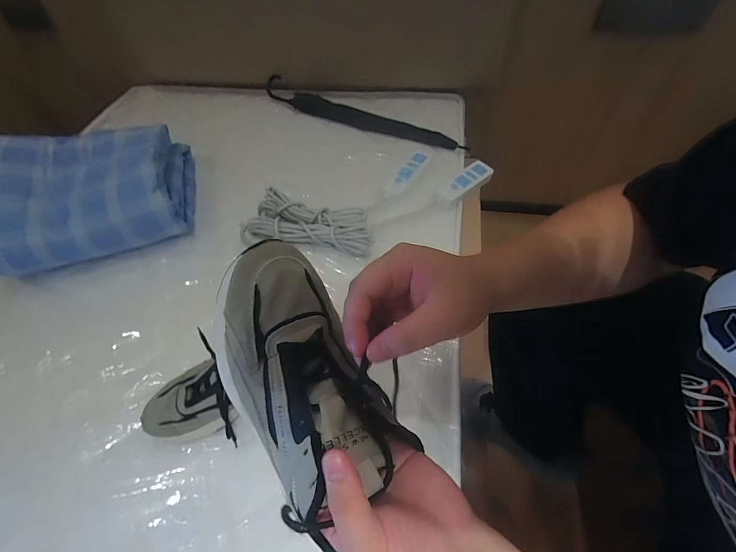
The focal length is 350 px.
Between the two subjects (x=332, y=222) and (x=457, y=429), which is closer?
(x=457, y=429)

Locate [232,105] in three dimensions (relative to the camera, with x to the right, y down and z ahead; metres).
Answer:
(-0.403, -0.509, 1.032)

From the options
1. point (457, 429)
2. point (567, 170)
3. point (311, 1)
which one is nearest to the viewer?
point (457, 429)

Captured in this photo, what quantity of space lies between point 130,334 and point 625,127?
147.4cm

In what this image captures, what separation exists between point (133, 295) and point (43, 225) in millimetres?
194

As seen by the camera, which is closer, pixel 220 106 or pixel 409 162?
pixel 409 162

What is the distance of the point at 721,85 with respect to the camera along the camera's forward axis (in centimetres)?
94.8

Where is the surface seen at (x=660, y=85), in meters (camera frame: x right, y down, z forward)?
(0.817, -0.531, 0.967)

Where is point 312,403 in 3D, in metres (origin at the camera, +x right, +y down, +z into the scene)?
(-0.040, 0.092, 0.251)

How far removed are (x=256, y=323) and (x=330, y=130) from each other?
0.850 metres

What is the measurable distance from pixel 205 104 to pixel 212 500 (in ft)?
3.446

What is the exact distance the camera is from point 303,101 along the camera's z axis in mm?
1008

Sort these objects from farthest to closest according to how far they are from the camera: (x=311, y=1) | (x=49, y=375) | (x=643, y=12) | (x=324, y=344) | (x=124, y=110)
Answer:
(x=124, y=110), (x=311, y=1), (x=643, y=12), (x=49, y=375), (x=324, y=344)

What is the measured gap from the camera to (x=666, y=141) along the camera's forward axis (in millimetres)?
1127

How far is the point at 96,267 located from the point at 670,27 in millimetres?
1393

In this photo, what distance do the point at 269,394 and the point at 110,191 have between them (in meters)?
0.635

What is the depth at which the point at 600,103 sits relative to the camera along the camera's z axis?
103.6 cm

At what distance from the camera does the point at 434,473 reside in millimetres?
246

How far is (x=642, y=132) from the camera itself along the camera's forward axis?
111.3 cm

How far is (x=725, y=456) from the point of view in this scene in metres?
0.244

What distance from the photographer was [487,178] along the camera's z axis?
2.732ft

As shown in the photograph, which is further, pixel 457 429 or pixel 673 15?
pixel 673 15

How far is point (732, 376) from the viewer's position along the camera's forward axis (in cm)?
26.1
